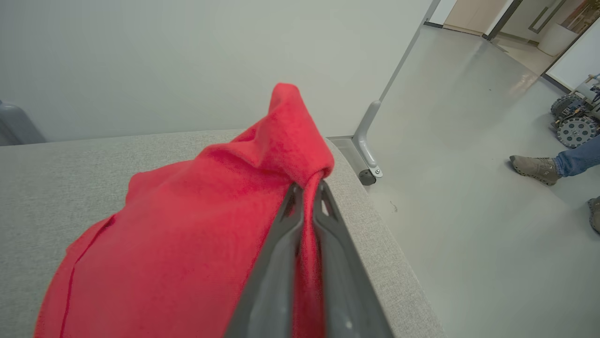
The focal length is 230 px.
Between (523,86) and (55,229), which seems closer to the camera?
(55,229)

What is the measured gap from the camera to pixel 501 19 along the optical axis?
2.74 metres

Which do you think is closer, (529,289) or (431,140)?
(529,289)

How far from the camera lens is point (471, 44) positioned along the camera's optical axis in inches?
99.58

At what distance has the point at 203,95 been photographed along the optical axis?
58.5 cm

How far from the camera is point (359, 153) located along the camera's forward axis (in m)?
0.89

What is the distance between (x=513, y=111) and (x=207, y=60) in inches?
82.84

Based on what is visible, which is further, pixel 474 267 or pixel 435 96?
pixel 435 96

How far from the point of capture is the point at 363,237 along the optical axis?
0.990 feet

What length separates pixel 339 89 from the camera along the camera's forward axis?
2.329 feet

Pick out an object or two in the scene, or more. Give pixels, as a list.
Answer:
- red garment (188, 225)

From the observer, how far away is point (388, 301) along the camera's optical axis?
0.841 ft

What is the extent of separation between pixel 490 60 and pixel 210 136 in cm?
304.8

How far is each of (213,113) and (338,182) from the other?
1.443 feet

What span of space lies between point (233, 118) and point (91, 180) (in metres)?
0.45

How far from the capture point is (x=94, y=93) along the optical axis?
496 mm

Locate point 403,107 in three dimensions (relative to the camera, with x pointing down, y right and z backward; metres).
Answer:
(-0.352, 0.604, -1.336)

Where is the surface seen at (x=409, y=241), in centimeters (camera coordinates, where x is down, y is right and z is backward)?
(25.0, 37.4, -78.4)
